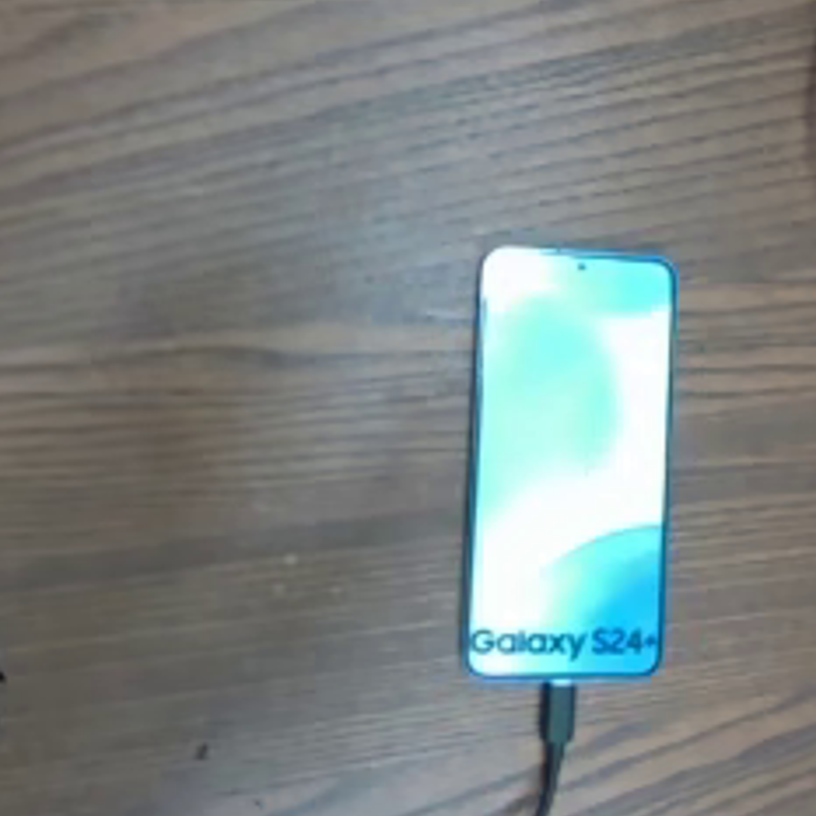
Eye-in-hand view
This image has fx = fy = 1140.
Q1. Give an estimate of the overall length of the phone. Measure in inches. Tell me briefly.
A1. Probably 6.2 inches.

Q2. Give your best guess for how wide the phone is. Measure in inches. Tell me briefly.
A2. About 2.8 inches, judging by the image.

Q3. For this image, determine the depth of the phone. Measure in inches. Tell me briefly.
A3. Roughly 17.0 inches from the viewpoint.

